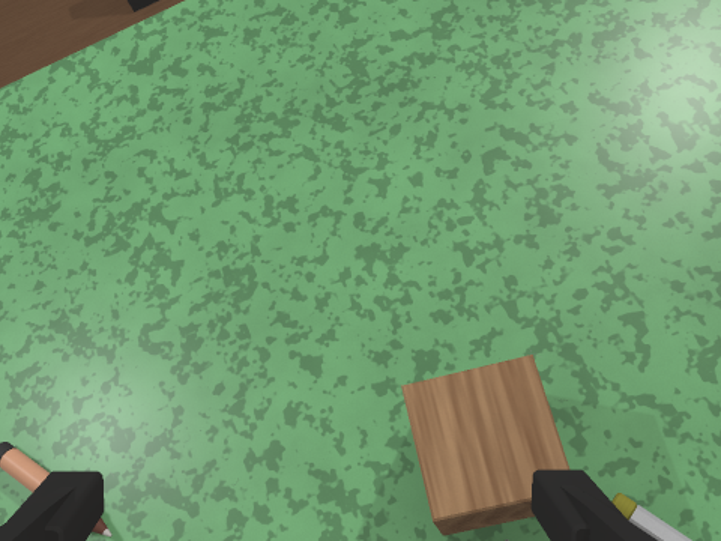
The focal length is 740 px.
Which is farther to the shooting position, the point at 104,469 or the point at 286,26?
the point at 286,26

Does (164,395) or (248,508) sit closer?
(248,508)

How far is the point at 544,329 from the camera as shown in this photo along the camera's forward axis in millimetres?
392

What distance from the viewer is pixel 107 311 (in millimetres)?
443

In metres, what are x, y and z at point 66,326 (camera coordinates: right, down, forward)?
(-0.178, 0.034, 0.443)

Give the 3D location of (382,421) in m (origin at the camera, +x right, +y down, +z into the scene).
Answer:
(0.011, 0.078, 0.386)

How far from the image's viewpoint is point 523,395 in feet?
1.05

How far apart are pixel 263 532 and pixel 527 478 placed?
143 millimetres

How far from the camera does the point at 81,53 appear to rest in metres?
0.54

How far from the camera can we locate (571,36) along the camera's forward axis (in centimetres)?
46.8

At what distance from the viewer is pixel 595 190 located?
42.1cm

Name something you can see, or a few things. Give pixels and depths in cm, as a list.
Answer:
- marker (27, 472): 39.4 cm
- cube (482, 442): 31.5 cm

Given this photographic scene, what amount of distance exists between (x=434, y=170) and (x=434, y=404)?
0.552 feet

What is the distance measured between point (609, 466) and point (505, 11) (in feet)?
0.95

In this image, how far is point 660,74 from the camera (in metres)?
0.45

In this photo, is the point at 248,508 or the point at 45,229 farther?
the point at 45,229

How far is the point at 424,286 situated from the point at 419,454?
120 millimetres

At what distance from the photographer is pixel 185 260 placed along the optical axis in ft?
1.47
